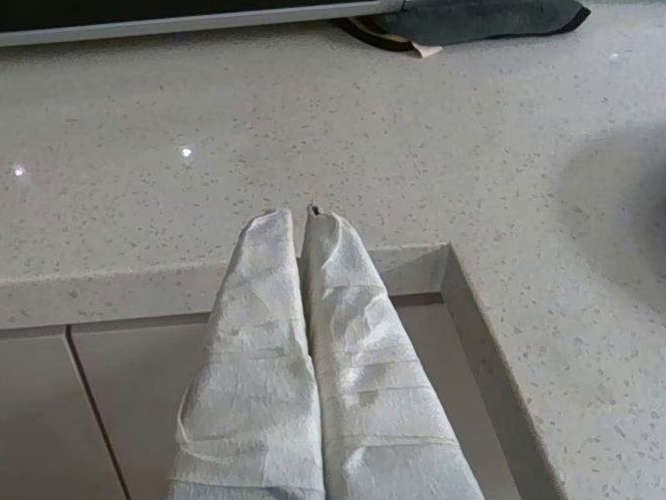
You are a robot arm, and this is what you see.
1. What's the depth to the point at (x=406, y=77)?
~466 millimetres
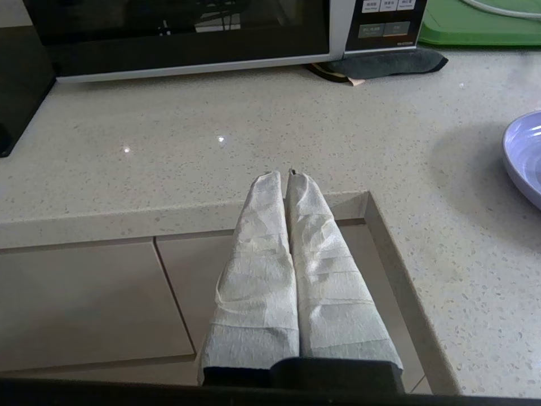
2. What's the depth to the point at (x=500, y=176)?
~347 millimetres
